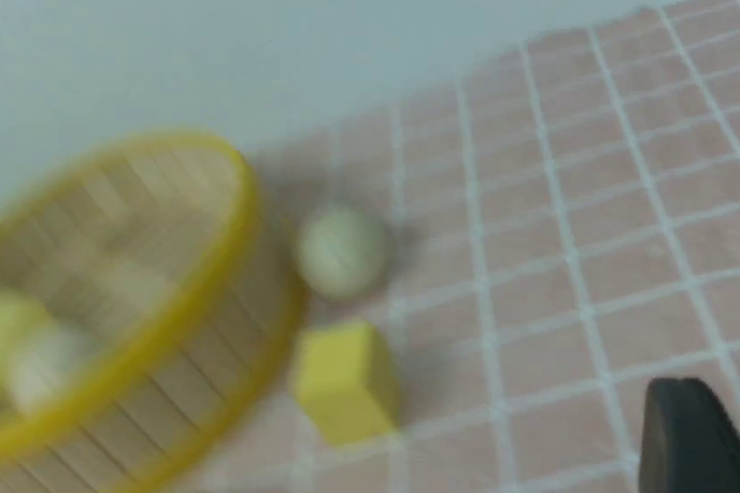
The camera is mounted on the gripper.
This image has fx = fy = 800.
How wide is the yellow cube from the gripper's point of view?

0.048m

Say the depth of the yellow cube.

0.345m

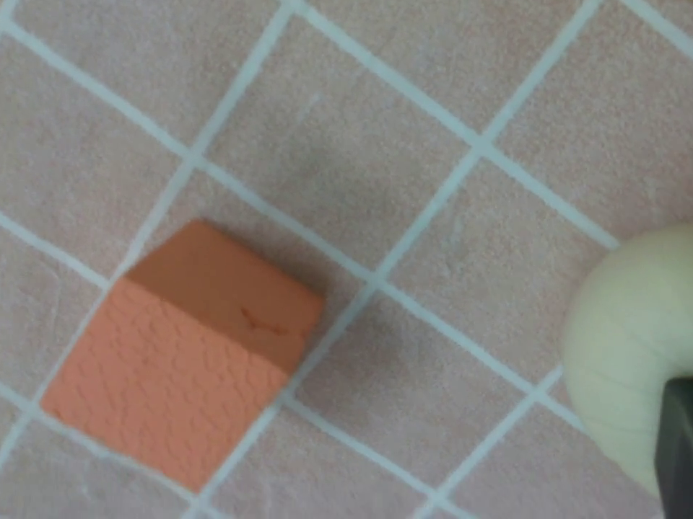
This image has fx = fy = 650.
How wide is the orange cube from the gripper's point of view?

0.035m

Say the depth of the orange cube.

0.123m

